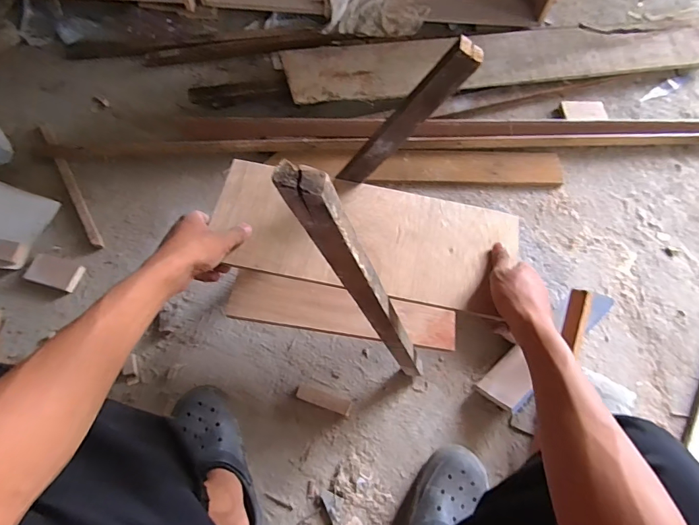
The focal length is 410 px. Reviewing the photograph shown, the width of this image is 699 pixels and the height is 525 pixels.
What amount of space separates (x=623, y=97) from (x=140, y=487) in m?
1.332

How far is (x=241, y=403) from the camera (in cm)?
76.6

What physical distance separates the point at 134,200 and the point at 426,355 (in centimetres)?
72.0

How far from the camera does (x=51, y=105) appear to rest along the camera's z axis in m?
1.011

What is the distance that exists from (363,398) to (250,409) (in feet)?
0.695

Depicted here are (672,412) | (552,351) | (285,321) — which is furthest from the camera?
(672,412)

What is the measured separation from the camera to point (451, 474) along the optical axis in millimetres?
676

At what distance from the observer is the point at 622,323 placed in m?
0.853

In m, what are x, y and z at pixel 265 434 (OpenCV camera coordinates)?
(-0.153, 0.314, 0.748)

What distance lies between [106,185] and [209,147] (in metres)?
0.241

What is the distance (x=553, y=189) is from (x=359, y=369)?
63.1 centimetres

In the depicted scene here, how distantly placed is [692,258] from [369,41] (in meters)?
0.931

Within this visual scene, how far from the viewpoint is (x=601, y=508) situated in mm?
286

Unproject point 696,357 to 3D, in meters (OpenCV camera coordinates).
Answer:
(0.699, 0.191, 0.826)

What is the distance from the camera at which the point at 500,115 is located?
41.32 inches

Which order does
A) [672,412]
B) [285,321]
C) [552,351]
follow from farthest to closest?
[672,412]
[285,321]
[552,351]

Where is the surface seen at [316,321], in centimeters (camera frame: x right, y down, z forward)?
(-5.6, 9.9, 68.8)

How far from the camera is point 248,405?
766 mm

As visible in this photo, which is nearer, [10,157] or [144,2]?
[10,157]

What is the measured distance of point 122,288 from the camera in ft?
1.177

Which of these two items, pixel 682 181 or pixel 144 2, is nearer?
pixel 682 181

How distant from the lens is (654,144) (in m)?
1.037

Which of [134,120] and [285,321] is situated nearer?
[285,321]
